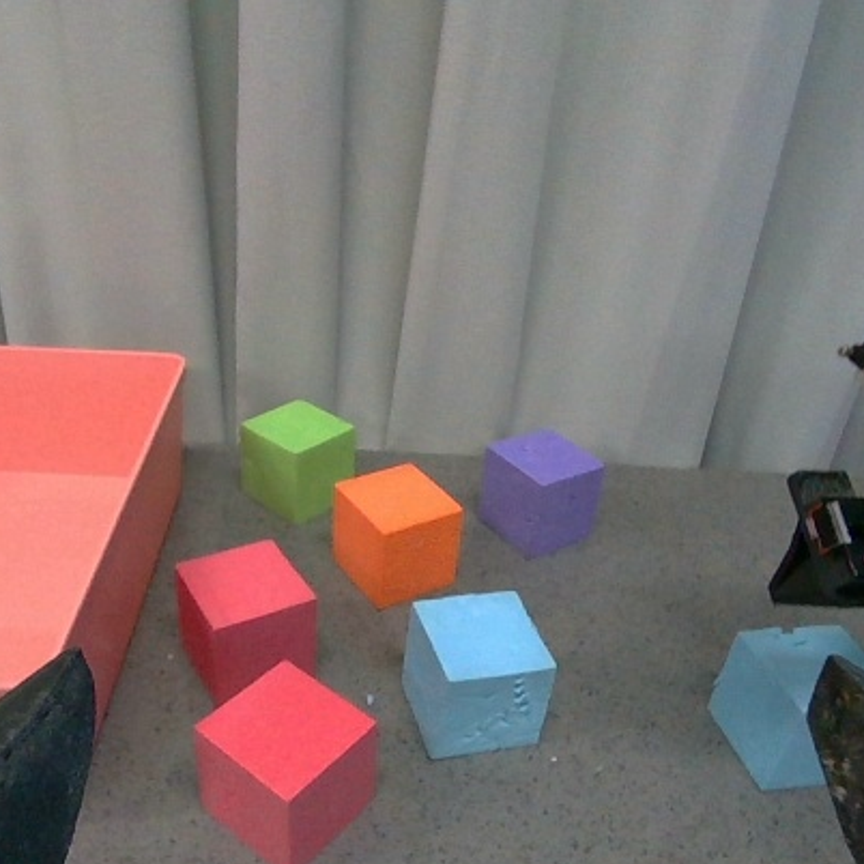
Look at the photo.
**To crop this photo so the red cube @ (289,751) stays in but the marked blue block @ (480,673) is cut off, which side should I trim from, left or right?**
right

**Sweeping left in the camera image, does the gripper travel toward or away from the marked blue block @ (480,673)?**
away from

